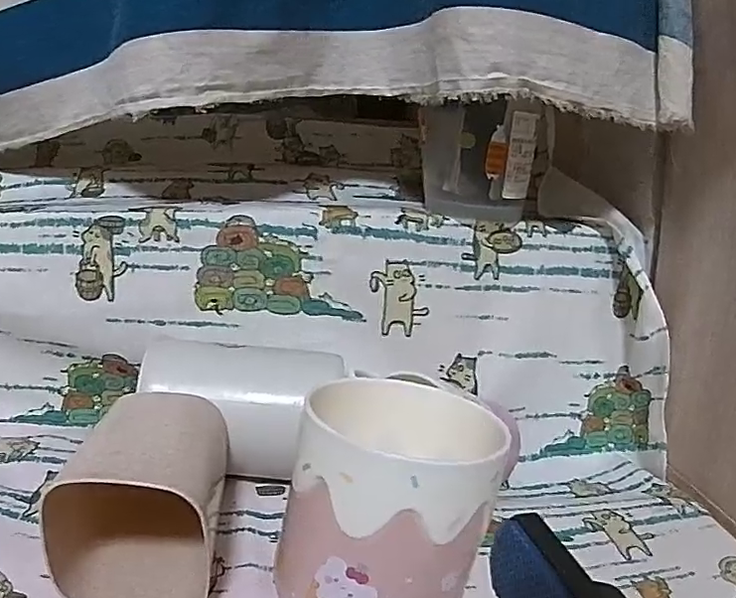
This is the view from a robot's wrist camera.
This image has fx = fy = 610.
Does the point at (445, 552) fall at a range of less than 10 inches from the camera? (yes/no) yes
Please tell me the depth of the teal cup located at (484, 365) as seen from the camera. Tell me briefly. This photo doesn't show any teal cup.
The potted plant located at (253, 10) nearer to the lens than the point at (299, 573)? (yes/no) I can't see the potted plant here.
Find out if the point at (502, 243) is farther than 8 inches from the camera
(yes/no) yes
Estimate how far from the lens the beige square cup located at (136, 516) is. Use a full sentence. From the viewpoint of this photo, the beige square cup located at (136, 516) is 10.4 inches away.
